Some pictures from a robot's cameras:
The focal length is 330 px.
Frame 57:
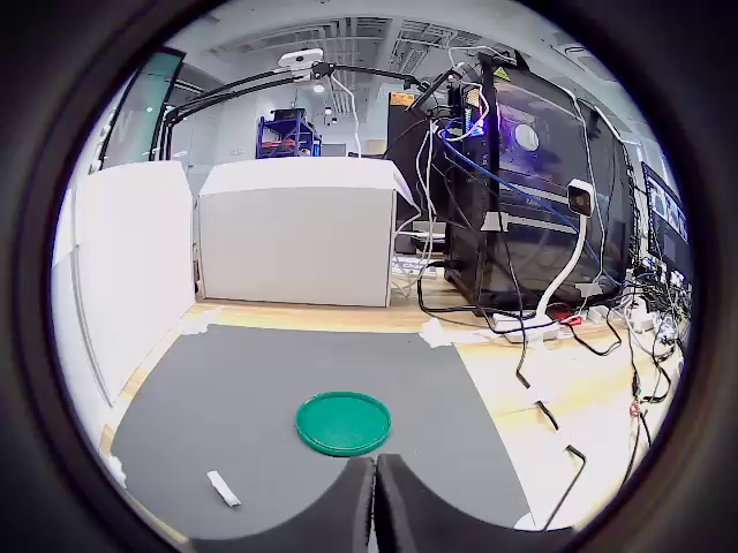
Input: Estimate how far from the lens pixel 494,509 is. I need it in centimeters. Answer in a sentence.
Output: From the lens, pixel 494,509 is about 15.5 cm away.
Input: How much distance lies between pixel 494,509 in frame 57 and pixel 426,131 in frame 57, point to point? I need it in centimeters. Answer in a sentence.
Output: The direct distance between pixel 494,509 in frame 57 and pixel 426,131 in frame 57 works out to 63.0 cm.
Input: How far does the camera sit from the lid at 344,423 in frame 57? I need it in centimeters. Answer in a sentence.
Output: The estimated depth of the lid at 344,423 in frame 57 from the camera is 26.7 cm.
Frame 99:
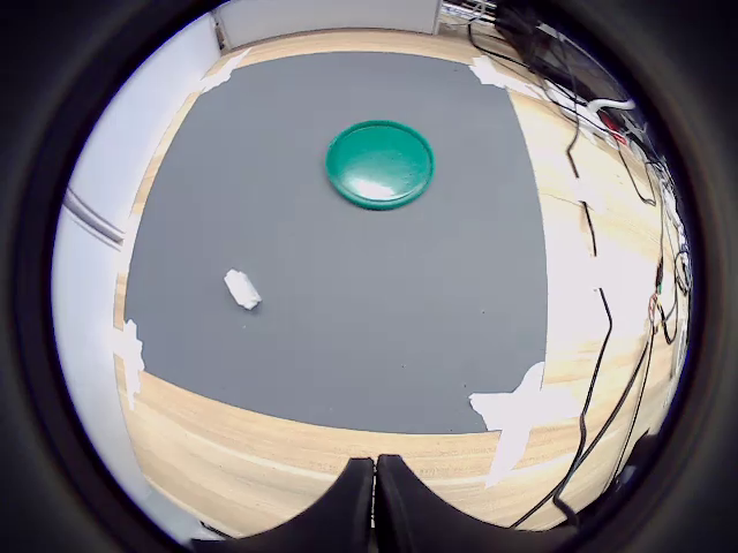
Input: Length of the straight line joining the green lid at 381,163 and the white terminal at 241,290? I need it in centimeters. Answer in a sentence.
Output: The distance from the green lid at 381,163 to the white terminal at 241,290 is 14.2 cm.
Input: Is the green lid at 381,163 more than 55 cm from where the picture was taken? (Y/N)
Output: N.
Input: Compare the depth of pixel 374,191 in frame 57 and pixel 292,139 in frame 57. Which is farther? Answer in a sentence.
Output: Ranking pixel 374,191 in frame 57 and pixel 292,139 in frame 57 by depth, the farther comes out as pixel 292,139 in frame 57.
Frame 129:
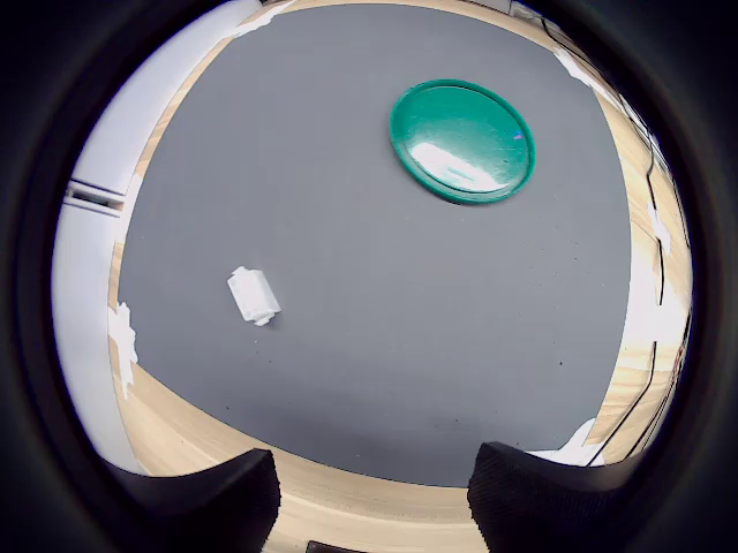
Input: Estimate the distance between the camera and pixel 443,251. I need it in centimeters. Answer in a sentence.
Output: From the lens, pixel 443,251 is about 15.7 cm away.
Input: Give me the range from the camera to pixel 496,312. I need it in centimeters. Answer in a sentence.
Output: As far as I can tell, pixel 496,312 is 15.3 cm from the camera.
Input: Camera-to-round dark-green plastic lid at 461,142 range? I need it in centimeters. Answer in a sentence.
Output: In this image, the depth of the round dark-green plastic lid at 461,142 is roughly 15.5 cm.
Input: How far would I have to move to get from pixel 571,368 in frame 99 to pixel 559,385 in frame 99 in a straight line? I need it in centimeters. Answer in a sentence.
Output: The vector from pixel 571,368 in frame 99 to pixel 559,385 in frame 99 has a length of 1.9 cm.
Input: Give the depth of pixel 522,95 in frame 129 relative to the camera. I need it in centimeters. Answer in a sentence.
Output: The depth at pixel 522,95 in frame 129 is 15.4 cm.
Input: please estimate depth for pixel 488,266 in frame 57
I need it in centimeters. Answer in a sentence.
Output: Pixel 488,266 in frame 57 lies at roughly 48.6 cm from the camera.
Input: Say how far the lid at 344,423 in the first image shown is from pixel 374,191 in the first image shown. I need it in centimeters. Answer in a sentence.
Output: Pixel 374,191 in the first image shown lies at a distance from the lid at 344,423 in the first image shown of about 33.0 cm.
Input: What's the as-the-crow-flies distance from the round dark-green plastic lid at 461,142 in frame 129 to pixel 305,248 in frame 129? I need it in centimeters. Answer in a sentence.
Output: The distance from the round dark-green plastic lid at 461,142 in frame 129 to pixel 305,248 in frame 129 is 10.2 cm.
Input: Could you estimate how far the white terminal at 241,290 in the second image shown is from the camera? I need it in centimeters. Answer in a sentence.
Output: The z-distance from the camera to the white terminal at 241,290 in the second image shown is 20.3 cm.
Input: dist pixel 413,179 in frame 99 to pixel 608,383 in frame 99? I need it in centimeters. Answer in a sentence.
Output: From pixel 413,179 in frame 99 to pixel 608,383 in frame 99 it is 27.3 cm.
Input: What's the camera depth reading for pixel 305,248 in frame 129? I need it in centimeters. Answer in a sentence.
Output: Measured from the camera, pixel 305,248 in frame 129 is 16.5 cm away.
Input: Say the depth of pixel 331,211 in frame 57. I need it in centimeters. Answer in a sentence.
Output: The depth at pixel 331,211 in frame 57 is 47.9 cm.
